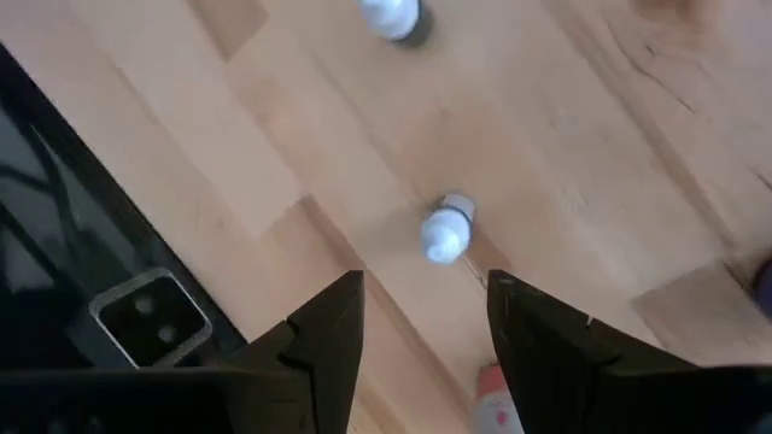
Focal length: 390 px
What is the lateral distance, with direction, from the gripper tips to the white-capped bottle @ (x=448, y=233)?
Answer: right 0.8cm
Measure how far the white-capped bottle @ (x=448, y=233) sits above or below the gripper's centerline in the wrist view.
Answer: up 0.5cm
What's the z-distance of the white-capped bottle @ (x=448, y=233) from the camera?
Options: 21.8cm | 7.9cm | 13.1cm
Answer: 13.1cm
